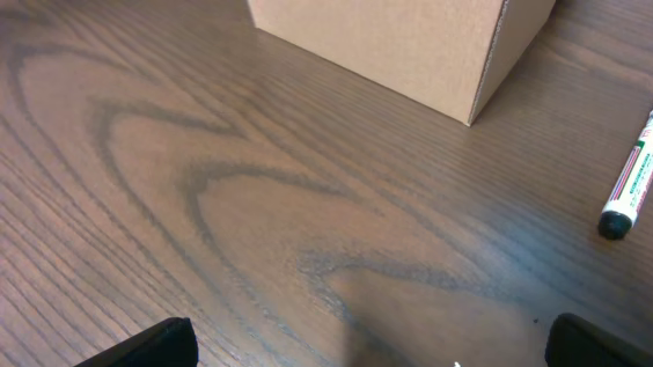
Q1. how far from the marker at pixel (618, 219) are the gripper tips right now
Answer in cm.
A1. 16.4

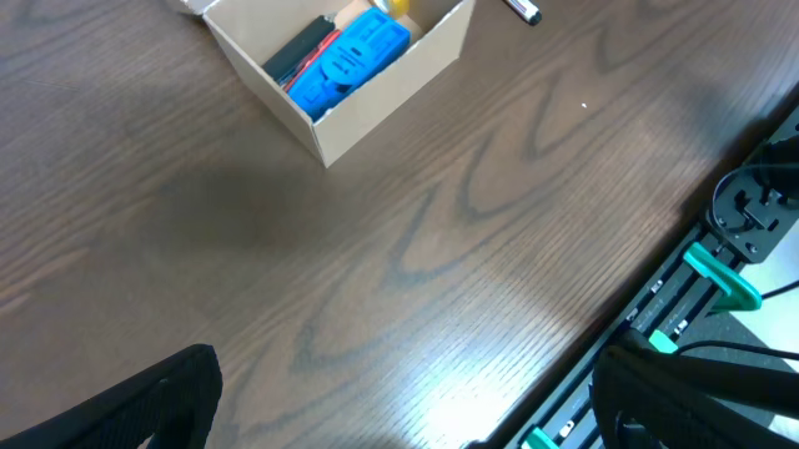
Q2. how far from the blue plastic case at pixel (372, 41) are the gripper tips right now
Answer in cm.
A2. 38.9

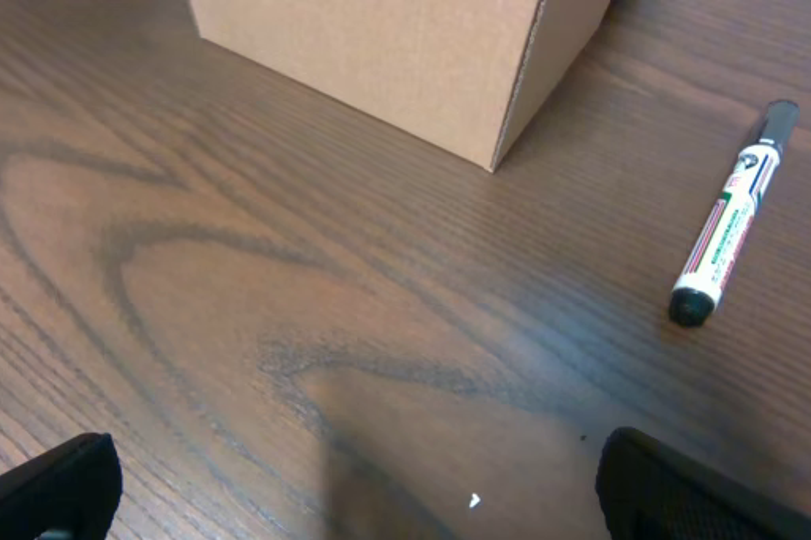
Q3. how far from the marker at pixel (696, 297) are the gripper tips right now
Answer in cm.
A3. 16.4

